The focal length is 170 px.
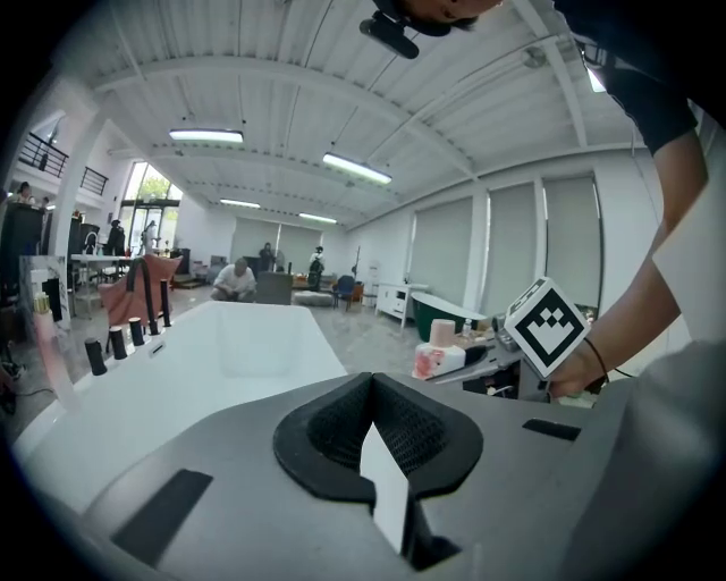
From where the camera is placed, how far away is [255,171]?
2.930 m

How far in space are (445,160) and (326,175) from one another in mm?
2175

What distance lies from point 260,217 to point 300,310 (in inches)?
193.86

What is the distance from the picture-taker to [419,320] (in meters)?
2.466

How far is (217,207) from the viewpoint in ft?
13.367

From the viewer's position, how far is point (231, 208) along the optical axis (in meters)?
4.278

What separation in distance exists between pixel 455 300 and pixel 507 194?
6.333 ft

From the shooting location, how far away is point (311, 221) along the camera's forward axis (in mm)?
5091

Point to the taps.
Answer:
(119, 340)

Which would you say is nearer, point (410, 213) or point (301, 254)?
point (410, 213)

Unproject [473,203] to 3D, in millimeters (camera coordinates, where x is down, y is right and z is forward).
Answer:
(-1455, 1794, 2452)

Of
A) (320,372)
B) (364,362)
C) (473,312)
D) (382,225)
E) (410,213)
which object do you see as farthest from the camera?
(382,225)

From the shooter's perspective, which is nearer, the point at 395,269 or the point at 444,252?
the point at 444,252

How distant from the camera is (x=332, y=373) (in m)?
0.518

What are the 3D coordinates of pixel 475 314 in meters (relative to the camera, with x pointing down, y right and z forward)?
(0.351, 1.514, 2.152)

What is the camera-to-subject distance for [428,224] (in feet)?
11.109

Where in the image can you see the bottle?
(436,354)

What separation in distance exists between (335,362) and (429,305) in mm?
1963

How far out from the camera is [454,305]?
2.585m
